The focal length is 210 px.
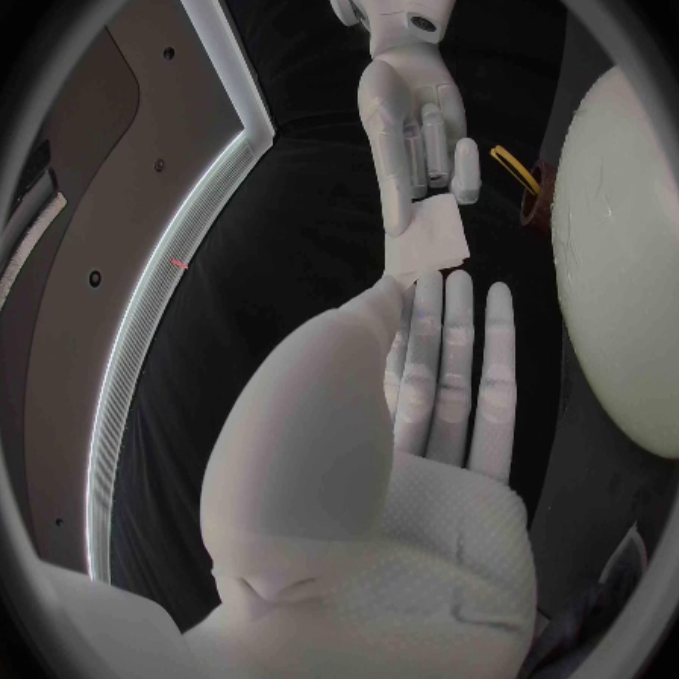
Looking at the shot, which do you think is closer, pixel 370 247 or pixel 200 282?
pixel 370 247

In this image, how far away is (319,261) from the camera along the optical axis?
70.6 centimetres

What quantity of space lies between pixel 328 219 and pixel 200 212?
83.4cm

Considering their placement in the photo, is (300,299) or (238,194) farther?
(238,194)

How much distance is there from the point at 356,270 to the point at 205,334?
26.89 inches

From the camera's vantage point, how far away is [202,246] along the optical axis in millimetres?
1008

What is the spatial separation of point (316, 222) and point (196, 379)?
72.6 cm

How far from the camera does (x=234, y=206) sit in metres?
1.01

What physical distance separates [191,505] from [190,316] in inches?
27.65

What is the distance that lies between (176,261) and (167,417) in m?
0.70

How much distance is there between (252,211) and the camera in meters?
0.93

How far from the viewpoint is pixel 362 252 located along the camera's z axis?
26.09 inches

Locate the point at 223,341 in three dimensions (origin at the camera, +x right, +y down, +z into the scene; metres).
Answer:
(-0.465, 0.005, 0.752)

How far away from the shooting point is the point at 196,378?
2.479 ft

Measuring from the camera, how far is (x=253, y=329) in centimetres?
71.7

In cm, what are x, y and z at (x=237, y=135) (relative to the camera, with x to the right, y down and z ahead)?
(-62.6, -98.7, 92.9)

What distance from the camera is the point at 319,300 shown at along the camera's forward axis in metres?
0.66

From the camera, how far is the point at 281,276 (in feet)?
2.44

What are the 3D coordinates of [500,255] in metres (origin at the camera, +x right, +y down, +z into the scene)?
(0.529, -0.227, 0.529)

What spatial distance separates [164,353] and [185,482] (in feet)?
1.85
